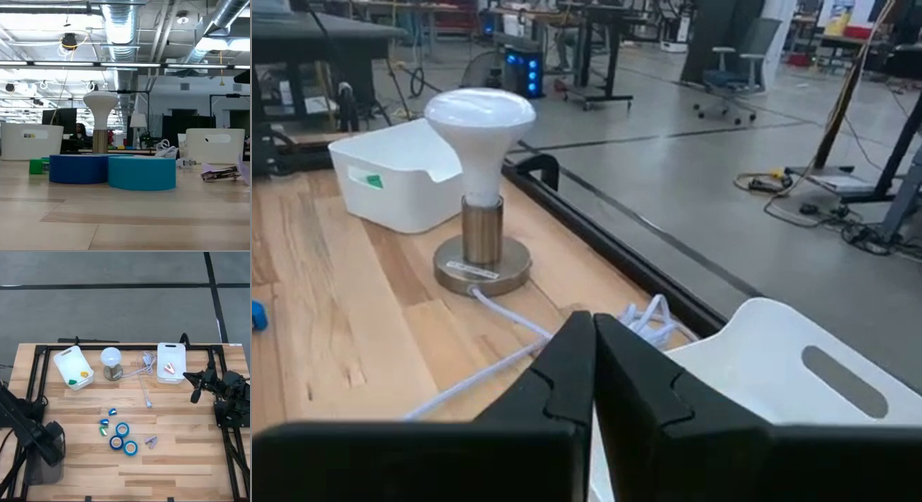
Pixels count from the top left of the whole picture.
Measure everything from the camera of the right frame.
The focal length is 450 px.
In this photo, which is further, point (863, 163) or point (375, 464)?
point (863, 163)

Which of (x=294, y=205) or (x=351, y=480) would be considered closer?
(x=351, y=480)

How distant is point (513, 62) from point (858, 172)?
3.15 m

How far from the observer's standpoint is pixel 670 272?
219.6 cm

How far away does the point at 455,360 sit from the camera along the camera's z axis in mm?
348

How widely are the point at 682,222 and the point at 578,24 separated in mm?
2755

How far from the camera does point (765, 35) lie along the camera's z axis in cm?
483.4

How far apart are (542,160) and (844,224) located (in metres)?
2.73

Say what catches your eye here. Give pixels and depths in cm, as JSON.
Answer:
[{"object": "white bin", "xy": [808, 377], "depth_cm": 31.5}, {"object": "wooden table", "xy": [314, 299], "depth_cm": 38.8}, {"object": "lamp", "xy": [481, 188], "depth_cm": 40.7}]

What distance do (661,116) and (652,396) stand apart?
16.207 feet

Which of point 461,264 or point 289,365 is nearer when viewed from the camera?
point 289,365

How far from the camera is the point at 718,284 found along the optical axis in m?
2.15

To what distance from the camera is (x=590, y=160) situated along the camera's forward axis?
3.42 metres

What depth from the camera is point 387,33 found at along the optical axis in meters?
1.04

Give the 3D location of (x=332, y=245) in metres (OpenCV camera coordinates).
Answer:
(-0.276, -0.007, 0.469)

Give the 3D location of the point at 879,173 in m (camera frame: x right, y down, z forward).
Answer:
(2.062, -0.548, 3.381)

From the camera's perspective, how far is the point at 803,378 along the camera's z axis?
0.32 metres

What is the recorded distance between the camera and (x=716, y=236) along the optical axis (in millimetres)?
2578
